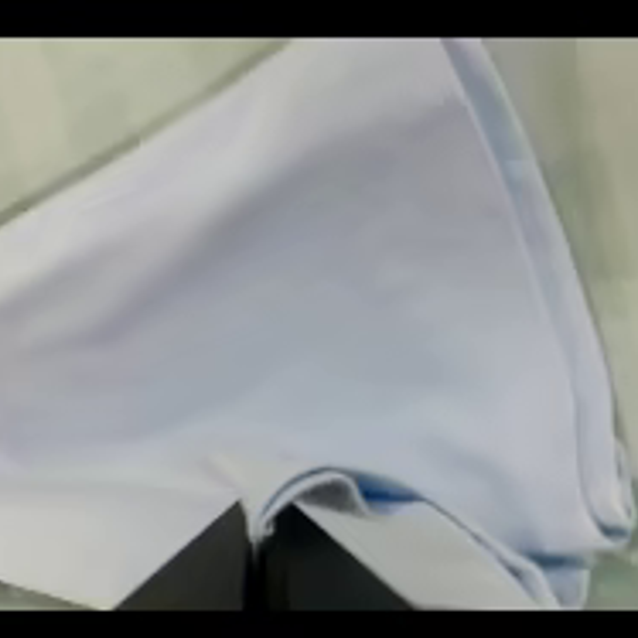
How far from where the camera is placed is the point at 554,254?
211 millimetres

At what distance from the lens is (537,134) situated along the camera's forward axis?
8.19 inches

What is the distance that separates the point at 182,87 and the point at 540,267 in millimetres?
144

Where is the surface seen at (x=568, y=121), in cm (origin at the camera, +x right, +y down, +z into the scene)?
(6.1, -4.9, 20.4)

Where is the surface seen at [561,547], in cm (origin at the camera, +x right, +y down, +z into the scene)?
(6.7, 6.4, 22.2)

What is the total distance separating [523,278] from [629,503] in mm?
66

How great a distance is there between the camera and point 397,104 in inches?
8.68

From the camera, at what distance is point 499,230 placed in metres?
0.218

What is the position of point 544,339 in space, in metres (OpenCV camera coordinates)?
(0.060, 0.006, 0.217)

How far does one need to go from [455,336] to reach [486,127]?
0.057m

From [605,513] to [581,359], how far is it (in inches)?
1.66

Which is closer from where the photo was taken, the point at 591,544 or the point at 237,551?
the point at 237,551

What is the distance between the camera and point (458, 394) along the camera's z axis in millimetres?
229

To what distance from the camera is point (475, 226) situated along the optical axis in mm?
220

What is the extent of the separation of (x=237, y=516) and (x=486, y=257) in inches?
3.94

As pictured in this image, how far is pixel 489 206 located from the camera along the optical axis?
0.218 m

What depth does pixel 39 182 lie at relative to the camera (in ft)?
1.137

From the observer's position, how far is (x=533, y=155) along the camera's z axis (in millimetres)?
210

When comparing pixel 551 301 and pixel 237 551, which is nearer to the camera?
pixel 237 551

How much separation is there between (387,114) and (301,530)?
0.118 metres
